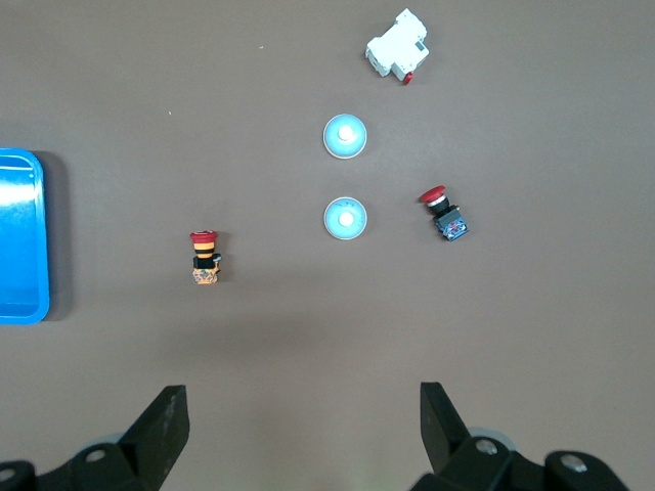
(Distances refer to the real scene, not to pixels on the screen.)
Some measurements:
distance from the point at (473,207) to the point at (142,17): 0.565 metres
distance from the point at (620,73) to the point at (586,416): 0.535 metres
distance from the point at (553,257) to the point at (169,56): 0.655 metres
